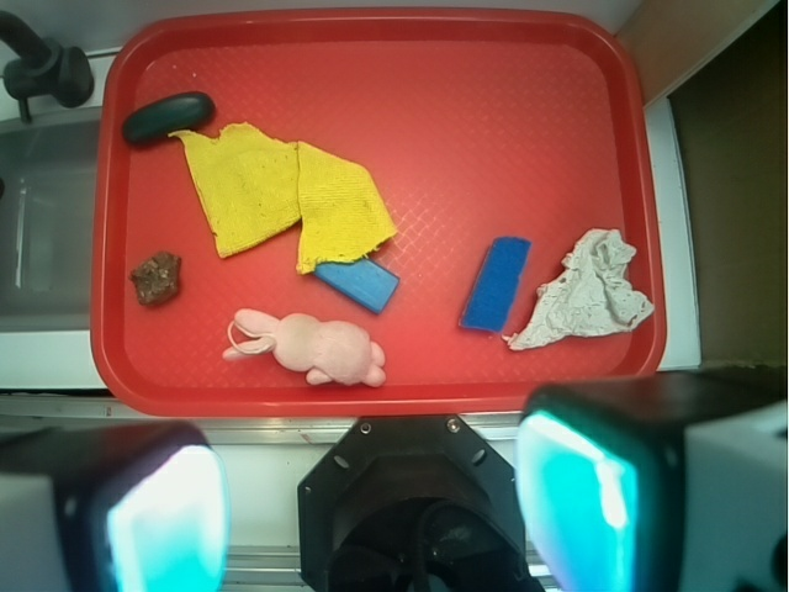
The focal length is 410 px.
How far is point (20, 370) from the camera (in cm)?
28.3
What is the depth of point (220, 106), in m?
0.293
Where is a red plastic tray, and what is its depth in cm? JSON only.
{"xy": [369, 51], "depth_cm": 30.0}
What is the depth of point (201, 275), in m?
0.282
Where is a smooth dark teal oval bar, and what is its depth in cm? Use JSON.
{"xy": [168, 117], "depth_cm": 27.6}
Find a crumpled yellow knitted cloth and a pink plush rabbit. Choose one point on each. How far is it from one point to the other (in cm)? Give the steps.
Crumpled yellow knitted cloth: at (277, 197), depth ≈ 26.9 cm
Pink plush rabbit: at (314, 347), depth ≈ 24.7 cm
Gap across the image ≈ 10.0 cm
Depth gap = 26.9 - 24.7 = 2.2 cm
Total distance = sqrt(gap across the image^2 + depth gap^2) = sqrt(10.0^2 + 2.2^2) = 10.2 cm
